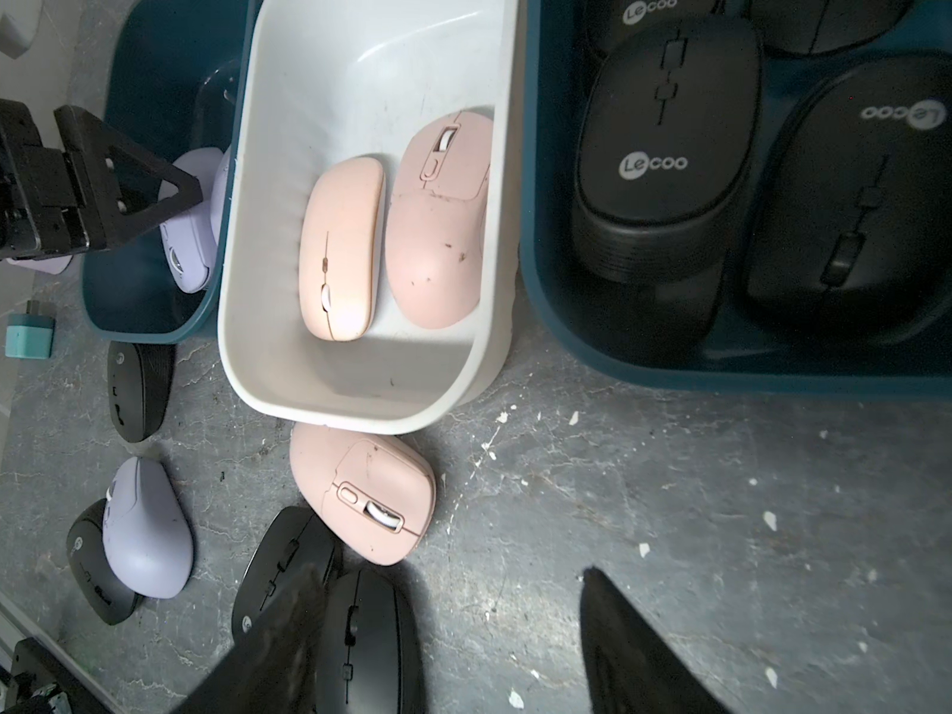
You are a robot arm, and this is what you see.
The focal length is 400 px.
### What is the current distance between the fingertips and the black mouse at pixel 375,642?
6.1 inches

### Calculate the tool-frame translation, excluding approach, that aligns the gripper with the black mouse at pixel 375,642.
left: 1.7 inches / down: 5.3 inches

